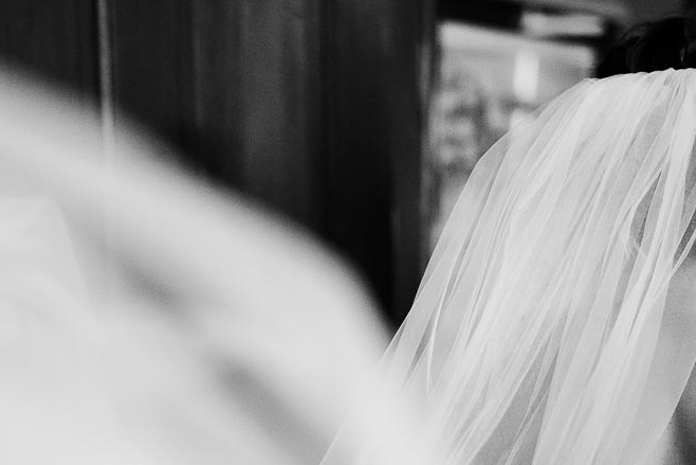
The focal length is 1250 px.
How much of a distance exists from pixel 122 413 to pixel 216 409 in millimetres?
264

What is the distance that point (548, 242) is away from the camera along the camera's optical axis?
186 cm

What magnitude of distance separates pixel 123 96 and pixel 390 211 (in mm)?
715

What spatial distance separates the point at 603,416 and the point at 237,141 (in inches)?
33.6

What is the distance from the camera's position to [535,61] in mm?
3922

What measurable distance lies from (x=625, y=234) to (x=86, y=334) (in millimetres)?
787

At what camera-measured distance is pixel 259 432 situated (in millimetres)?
2227

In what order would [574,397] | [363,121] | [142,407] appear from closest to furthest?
[574,397]
[142,407]
[363,121]

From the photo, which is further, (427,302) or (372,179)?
(372,179)

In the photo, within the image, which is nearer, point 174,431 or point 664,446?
point 664,446

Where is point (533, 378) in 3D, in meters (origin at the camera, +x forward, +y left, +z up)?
(1.82, -0.27, -0.21)

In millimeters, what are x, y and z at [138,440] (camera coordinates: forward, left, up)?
(1857, 317, -313)

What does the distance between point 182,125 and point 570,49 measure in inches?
87.8

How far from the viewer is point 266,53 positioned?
2316 millimetres

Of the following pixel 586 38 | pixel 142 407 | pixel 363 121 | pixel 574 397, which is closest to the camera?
pixel 574 397

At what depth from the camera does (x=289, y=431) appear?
2.27 meters

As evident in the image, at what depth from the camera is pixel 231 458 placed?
7.34 ft

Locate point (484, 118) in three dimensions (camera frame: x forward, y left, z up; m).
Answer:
(3.69, -0.40, 0.33)

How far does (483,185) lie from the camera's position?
79.2 inches

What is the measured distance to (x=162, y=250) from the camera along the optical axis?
2.09 m

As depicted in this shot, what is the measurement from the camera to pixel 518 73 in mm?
3833

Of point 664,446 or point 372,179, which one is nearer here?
point 664,446

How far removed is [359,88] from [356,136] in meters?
0.09
